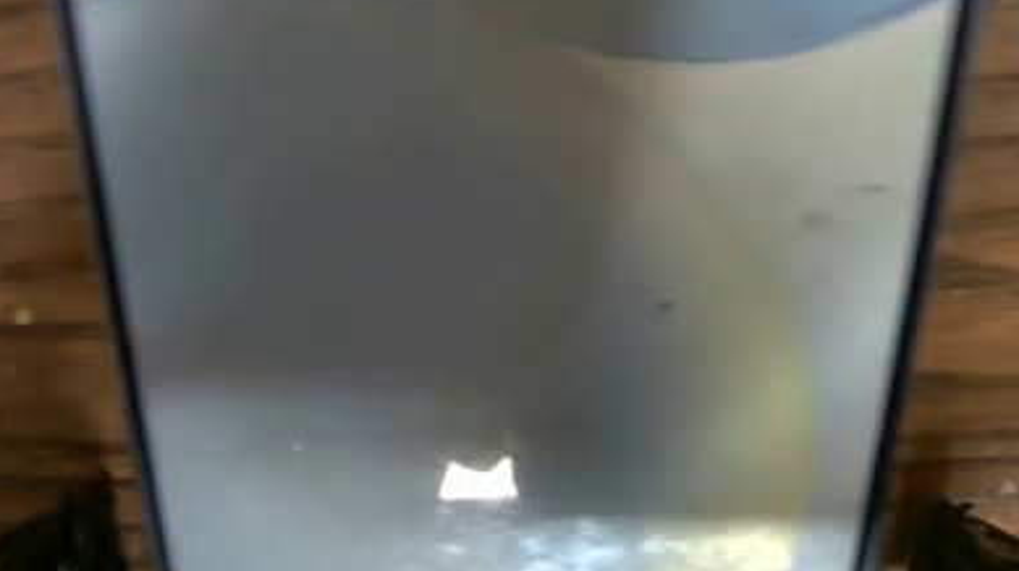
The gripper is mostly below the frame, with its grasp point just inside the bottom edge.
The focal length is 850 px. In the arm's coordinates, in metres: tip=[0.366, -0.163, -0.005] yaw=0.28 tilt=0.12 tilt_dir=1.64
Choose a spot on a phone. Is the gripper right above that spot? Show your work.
Phone: at (514, 32)
Where the gripper would land: (512, 545)
Offset right in the picture ≈ 0.000 m
Offset up in the picture ≈ 0.056 m
Picture right, in the arm's axes = (cos(yaw), sin(yaw)) = (cos(0.28), sin(0.28)) = (0.961, 0.276)
Picture up, in the arm's axes = (-sin(yaw), cos(yaw)) = (-0.276, 0.961)
Move = offset right · picture right + offset up · picture up = 0.000 · (0.961, 0.276) + 0.056 · (-0.276, 0.961) = (-0.015, 0.054) m
New position = tip + move = (0.366, -0.163) + (-0.015, 0.054) = (0.351, -0.109) m
Length of the move = √((-0.015)² + 0.054²) = 0.056 m
Lined up (within 0.02 m)? 0.056 ≥ 0.02, so no
